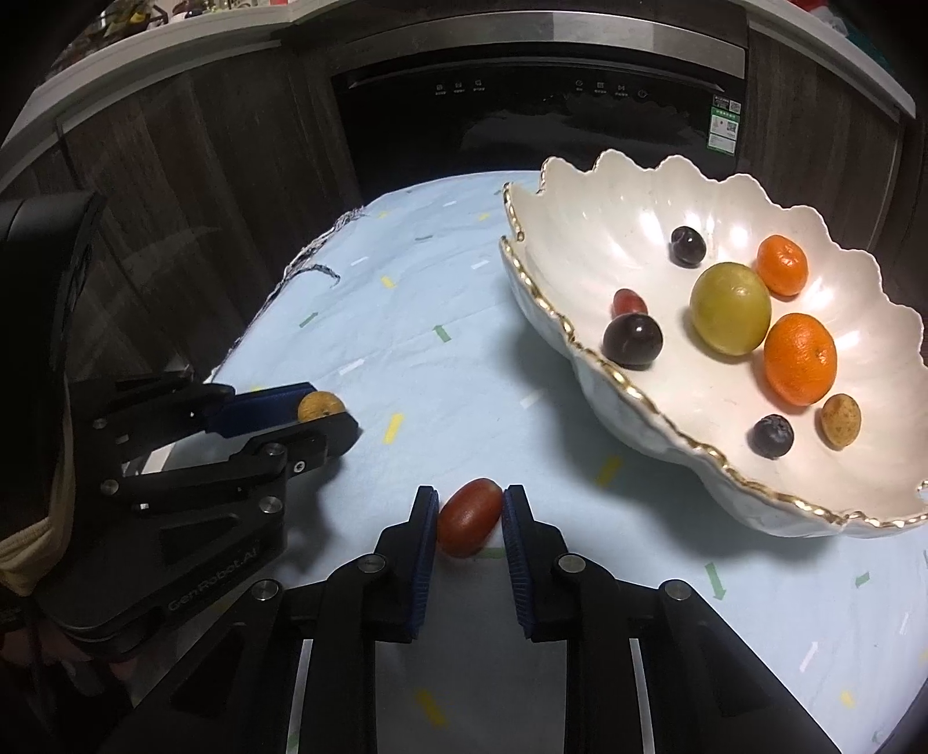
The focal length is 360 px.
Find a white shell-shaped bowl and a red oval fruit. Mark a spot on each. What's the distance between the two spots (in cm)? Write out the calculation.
White shell-shaped bowl: pixel (586, 371), depth ≈ 9.1 cm
Red oval fruit: pixel (468, 517), depth ≈ 11.1 cm
Gap across the image ≈ 5.5 cm
Depth gap = 11.1 - 9.1 = 2.0 cm
Straight-line distance = √(gap across the image² + depth gap²) = √(5.5² + 2.0²) = 5.9 cm
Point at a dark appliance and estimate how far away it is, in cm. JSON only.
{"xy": [522, 116], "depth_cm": 36.4}
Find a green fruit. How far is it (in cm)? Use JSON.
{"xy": [729, 307], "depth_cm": 13.3}
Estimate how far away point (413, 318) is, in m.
0.203
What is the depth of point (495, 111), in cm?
36.7
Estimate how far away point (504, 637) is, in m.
0.103
